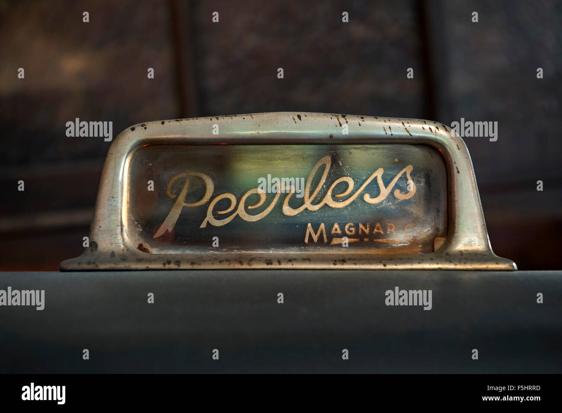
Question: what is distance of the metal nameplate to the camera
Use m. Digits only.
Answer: 0.235

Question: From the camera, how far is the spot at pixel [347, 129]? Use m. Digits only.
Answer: 0.234

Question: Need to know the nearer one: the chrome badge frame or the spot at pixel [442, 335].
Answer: spot at pixel [442, 335]

